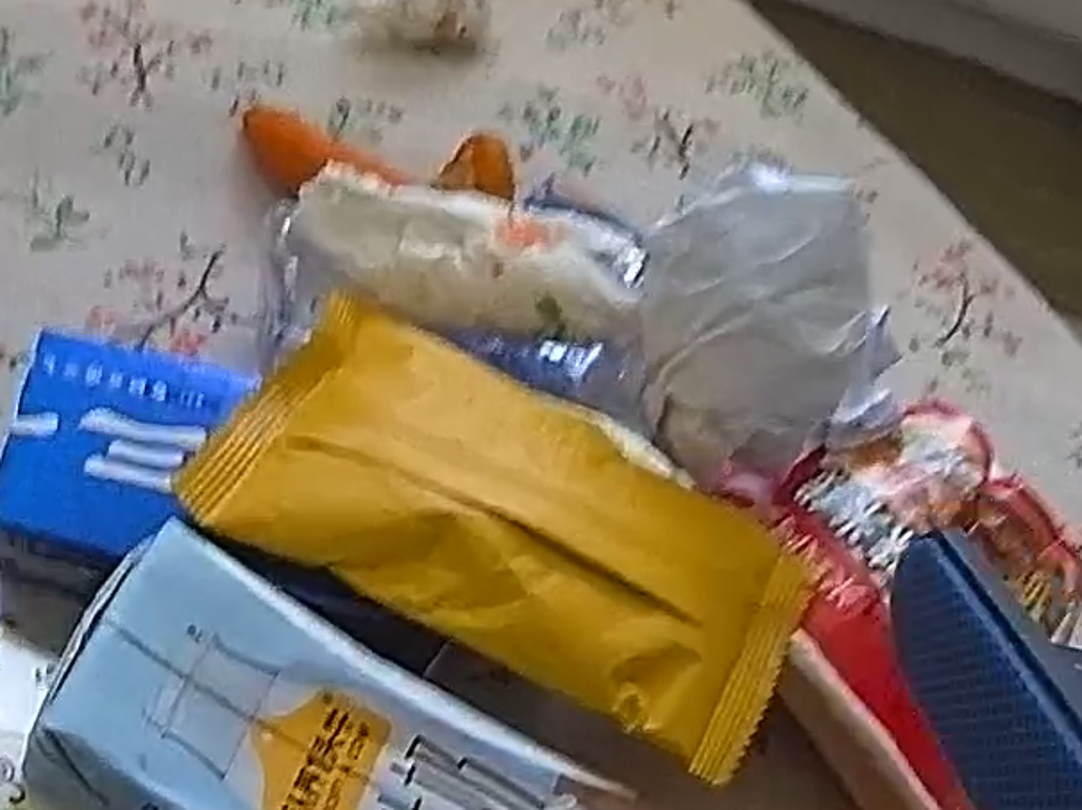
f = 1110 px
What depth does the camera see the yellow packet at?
8.7 inches or so.

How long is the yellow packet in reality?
I'd put the yellow packet at 5.1 inches.

